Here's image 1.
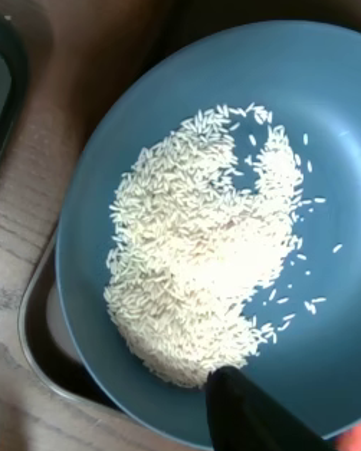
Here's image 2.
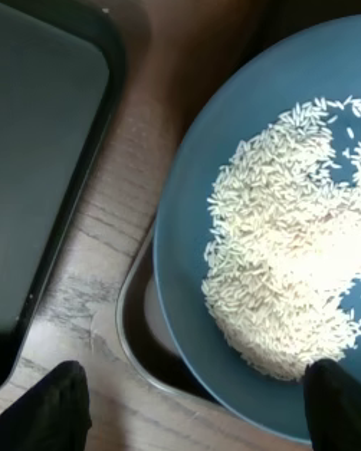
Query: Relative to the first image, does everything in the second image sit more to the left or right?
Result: Right.
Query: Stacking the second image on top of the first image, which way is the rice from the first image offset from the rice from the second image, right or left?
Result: Left.
